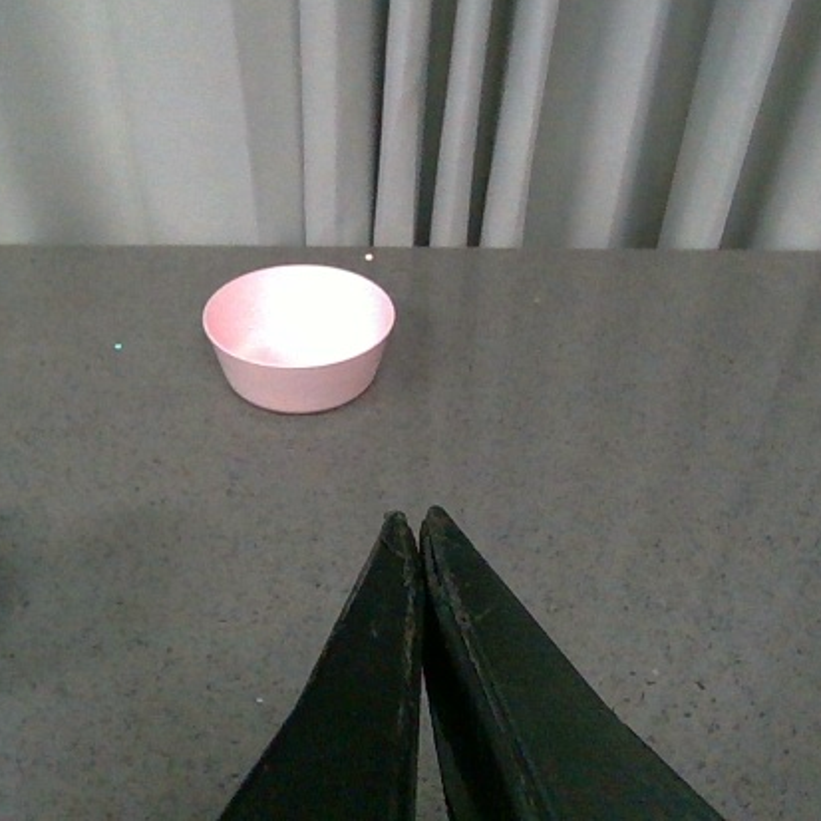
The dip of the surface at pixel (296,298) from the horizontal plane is 60 degrees.
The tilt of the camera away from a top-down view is 52 degrees.
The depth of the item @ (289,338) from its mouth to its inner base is 4.4 cm.
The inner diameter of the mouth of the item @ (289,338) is 11.6 cm.
